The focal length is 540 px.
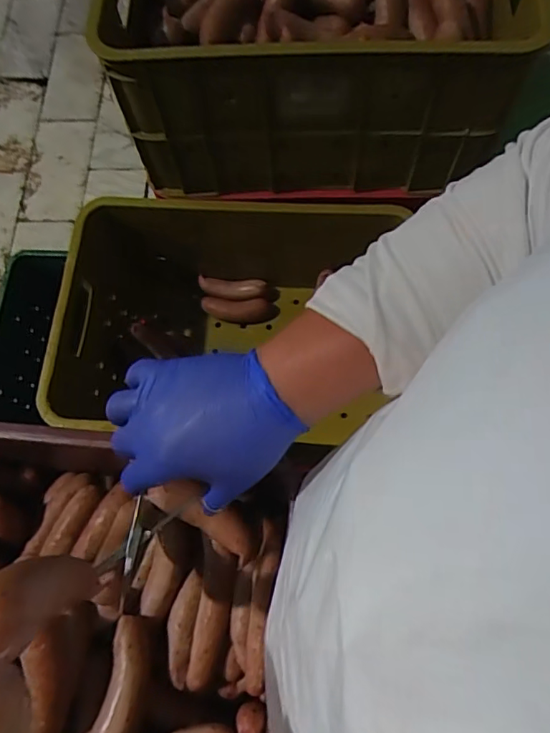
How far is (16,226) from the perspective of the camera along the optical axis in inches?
67.06

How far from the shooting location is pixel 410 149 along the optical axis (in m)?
0.714

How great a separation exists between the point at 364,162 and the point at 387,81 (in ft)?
0.457

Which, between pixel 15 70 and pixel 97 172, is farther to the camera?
pixel 15 70

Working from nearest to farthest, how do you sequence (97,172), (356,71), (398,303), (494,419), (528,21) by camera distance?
(494,419) < (398,303) < (356,71) < (528,21) < (97,172)

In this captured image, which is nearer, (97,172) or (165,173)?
(165,173)

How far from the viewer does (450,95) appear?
62.6 cm

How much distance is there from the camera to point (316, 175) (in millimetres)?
771

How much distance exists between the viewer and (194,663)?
502 mm

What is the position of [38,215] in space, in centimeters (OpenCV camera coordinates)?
(-75.9, -48.6, 172.2)

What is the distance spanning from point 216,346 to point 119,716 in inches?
25.21

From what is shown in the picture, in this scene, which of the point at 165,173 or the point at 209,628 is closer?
the point at 209,628

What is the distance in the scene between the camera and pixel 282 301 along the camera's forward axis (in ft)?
3.305

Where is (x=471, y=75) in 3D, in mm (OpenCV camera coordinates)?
(219, -324, 597)

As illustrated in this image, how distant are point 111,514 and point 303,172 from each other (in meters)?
0.518

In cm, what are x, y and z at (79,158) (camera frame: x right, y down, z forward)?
(-63.9, -67.8, 175.1)

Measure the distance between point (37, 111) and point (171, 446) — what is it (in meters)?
1.961

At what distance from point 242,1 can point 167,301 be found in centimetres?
48.0

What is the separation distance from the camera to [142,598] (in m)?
0.535

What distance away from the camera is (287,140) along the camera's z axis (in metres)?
0.709

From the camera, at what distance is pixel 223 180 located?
784 millimetres

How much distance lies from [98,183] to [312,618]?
1.755 m

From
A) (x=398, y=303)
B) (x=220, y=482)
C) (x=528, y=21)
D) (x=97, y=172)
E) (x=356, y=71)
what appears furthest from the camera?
(x=97, y=172)
